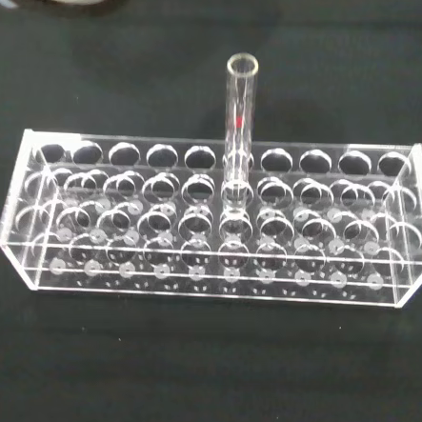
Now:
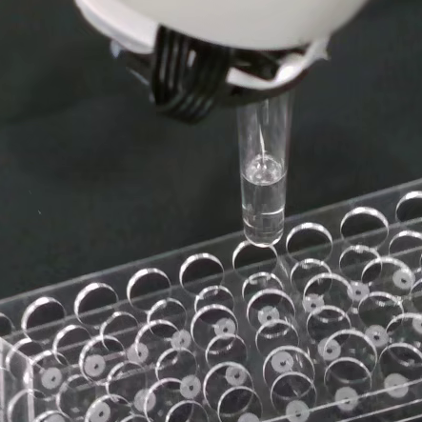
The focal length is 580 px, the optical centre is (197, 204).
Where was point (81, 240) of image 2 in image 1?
[116, 115]
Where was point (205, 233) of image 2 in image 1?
[208, 140]
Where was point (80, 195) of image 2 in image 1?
[125, 82]
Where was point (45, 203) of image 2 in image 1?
[96, 79]
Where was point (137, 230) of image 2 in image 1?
[160, 121]
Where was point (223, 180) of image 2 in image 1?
hidden
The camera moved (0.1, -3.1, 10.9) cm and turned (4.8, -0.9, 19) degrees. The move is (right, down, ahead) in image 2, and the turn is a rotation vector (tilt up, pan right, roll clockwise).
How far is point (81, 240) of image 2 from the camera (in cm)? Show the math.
In image 1: (116, 115)
Lens distortion: small
Corrected for the turn = (116, 115) rotated by (-4.8, 0.9, -19) degrees = (109, 193)
Parallax in y = 193 - 240 = -47 px
Pixels from centre = 193 - 204 = -11 px
Depth = (focal length · move down - pixels from centre · move ahead) / parallax = (580 · (-3.1) - (-11) · 10.9) / (-47) = (-1798 - (-119.9)) / (-47) = -1678.1 / (-47) = 35.7 cm
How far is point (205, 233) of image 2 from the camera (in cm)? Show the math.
In image 1: (208, 140)
Lens distortion: small
Corrected for the turn = (208, 140) rotated by (-4.8, 0.9, -19) degrees = (204, 186)
Parallax in y = 186 - 233 = -47 px
Pixels from centre = 186 - 204 = -18 px
Depth = (focal length · move down - pixels from centre · move ahead) / parallax = (580 · (-3.1) - (-18) · 10.9) / (-47) = (-1798 - (-196.2)) / (-47) = -1601.8 / (-47) = 34.1 cm
